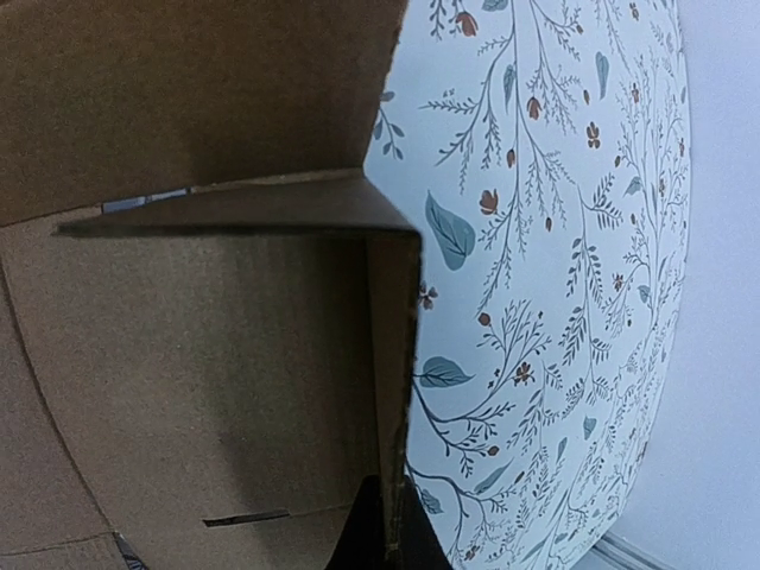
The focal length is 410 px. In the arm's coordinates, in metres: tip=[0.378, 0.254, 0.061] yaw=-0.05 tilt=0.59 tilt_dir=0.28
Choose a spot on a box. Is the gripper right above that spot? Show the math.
Box: at (207, 361)
Going straight down, the gripper lands at: (327, 429)
Error right in the image ~ -0.031 m
Error up in the image ~ 0.028 m
Image right, in the arm's axes = (cos(yaw), sin(yaw)) = (cos(-0.05), sin(-0.05)) = (0.999, -0.050)
Image up, in the arm's axes = (-sin(yaw), cos(yaw)) = (0.050, 0.999)
Move = error right * image right + error up * image up = -0.031 * (0.999, -0.050) + 0.028 * (0.050, 0.999) = (-0.030, 0.030) m
Goal = tip + move = (0.378, 0.254) + (-0.030, 0.030) = (0.348, 0.284) m
Length of the move = sqrt((-0.030)**2 + 0.030**2) = 0.042 m
Lined up (within 0.02 m)? 0.042 >= 0.02, so no
